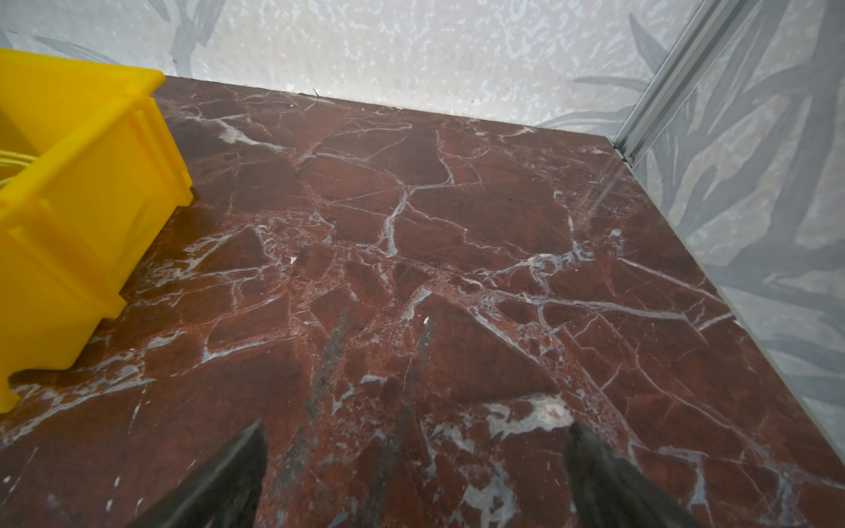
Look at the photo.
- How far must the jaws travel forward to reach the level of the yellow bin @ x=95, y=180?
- 9.0 cm.
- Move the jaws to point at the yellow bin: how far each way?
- 15.5 cm to the left, then 5.7 cm up.
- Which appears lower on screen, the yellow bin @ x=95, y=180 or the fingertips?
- The fingertips.
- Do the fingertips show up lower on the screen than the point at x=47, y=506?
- No.
